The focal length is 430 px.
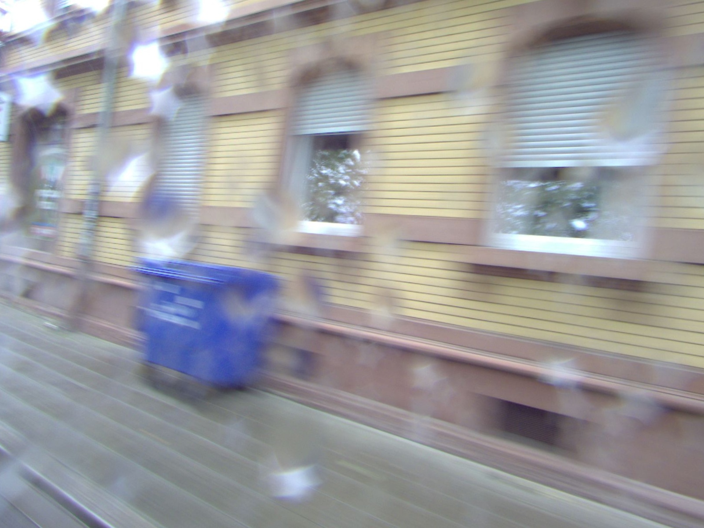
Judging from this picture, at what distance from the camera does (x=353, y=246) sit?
439 cm

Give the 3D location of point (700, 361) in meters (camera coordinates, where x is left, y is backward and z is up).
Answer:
(-2.43, -3.02, -0.65)

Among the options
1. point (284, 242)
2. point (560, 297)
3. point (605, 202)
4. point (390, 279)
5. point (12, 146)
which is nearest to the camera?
point (560, 297)

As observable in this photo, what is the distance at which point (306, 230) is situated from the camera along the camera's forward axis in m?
5.09

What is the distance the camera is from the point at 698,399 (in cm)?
292

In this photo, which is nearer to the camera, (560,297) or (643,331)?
(643,331)

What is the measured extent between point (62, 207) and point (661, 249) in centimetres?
833

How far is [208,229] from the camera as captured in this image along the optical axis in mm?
5622

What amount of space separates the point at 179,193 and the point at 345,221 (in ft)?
8.85

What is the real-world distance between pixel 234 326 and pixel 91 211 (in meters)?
4.24

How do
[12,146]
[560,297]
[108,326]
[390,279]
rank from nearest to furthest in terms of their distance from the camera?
[560,297], [390,279], [12,146], [108,326]

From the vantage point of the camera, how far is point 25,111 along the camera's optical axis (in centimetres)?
570

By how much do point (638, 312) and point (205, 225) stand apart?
4.73 meters

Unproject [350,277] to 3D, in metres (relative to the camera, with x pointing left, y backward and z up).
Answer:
(0.02, -4.47, -0.14)

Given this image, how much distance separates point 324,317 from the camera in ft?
15.0

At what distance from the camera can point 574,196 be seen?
7.50 metres

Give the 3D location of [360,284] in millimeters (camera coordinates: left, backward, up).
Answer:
(-83, -4424, -202)

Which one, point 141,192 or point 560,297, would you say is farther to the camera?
point 141,192

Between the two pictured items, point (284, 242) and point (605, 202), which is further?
point (605, 202)

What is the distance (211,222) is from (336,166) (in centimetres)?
178

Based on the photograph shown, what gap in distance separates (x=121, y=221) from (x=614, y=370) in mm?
6562

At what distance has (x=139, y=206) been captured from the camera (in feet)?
20.9

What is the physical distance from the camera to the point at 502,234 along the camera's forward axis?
13.1ft
